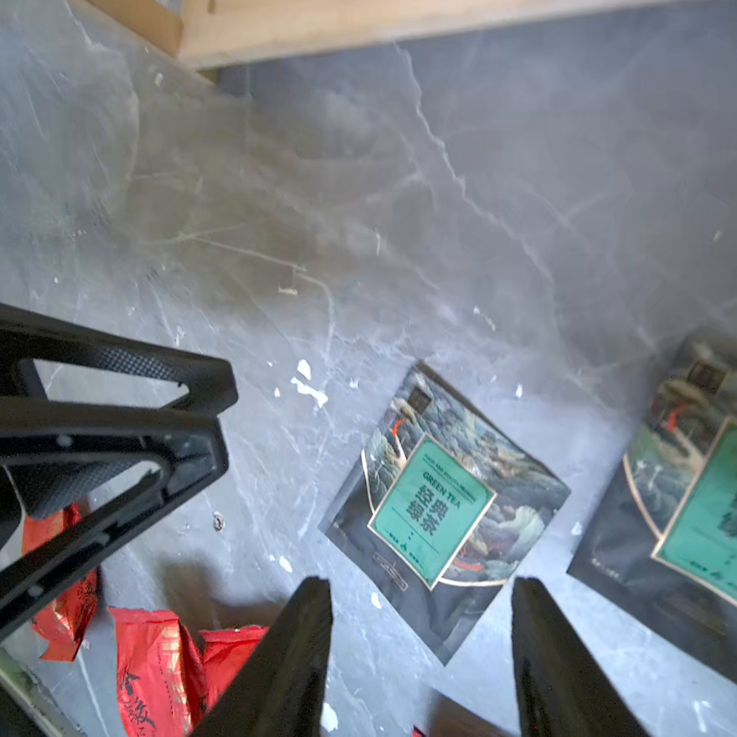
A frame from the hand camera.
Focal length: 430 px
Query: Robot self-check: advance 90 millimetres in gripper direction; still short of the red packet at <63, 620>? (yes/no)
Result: yes
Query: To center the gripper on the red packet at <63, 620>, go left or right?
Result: left
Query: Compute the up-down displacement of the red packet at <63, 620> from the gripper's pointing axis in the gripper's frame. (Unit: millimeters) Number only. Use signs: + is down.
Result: 178
